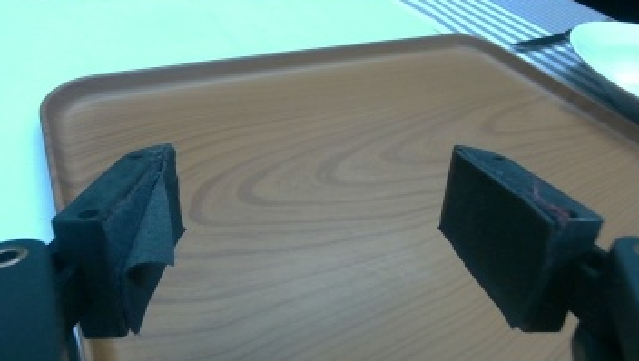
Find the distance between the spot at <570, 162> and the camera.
278 mm.

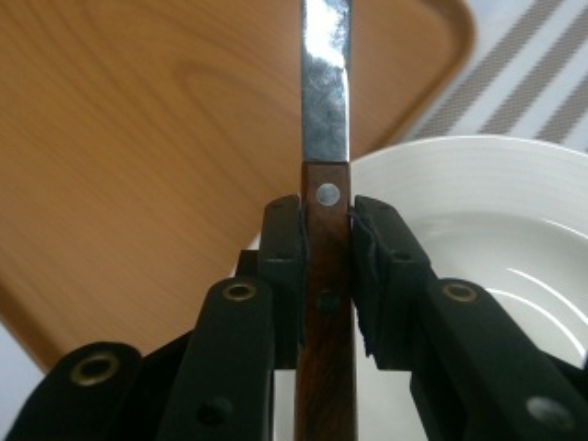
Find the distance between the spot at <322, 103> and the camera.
95 mm.

